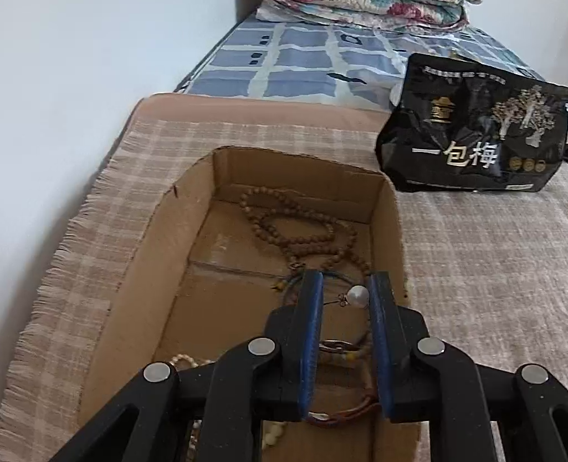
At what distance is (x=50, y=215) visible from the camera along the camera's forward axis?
0.961 ft

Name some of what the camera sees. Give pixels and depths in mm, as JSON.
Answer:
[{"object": "cardboard box", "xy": [142, 255], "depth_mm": 217}]

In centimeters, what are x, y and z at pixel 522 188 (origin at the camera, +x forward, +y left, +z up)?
(34.6, -29.2, 4.7)

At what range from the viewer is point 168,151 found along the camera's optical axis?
397mm

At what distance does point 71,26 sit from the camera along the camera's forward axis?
25.8cm

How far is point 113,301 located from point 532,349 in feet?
1.02

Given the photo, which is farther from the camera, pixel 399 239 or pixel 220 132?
pixel 220 132

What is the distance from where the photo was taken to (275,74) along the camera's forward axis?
2.003 feet

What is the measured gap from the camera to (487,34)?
1105mm

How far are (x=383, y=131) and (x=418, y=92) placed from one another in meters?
0.07

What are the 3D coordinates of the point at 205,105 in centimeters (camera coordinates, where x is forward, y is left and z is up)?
(46.6, 11.9, 17.7)

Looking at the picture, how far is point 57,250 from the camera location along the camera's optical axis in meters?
0.28

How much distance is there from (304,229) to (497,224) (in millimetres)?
211

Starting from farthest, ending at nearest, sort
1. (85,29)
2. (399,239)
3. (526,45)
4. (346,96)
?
(526,45), (346,96), (85,29), (399,239)

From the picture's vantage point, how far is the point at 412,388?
0.220 ft

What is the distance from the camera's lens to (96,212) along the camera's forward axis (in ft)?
1.04

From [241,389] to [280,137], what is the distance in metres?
0.38

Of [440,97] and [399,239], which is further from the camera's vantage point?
[440,97]
